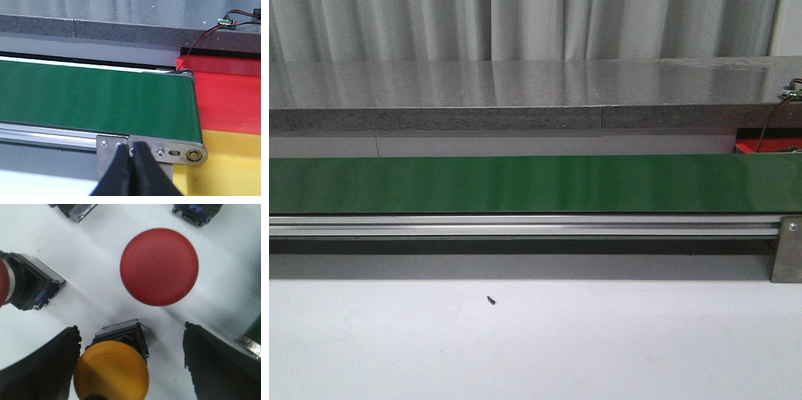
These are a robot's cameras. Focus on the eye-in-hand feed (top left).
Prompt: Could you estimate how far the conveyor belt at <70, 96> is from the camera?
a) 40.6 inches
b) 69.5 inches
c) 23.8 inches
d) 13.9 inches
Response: d

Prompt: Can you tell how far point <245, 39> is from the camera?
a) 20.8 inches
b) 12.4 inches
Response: a

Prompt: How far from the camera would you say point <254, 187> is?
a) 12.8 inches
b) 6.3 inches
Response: a

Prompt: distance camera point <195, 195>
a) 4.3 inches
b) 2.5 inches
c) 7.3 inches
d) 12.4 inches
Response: d

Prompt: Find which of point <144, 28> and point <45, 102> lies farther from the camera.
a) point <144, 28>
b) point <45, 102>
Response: a

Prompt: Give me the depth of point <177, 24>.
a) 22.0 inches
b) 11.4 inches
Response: a

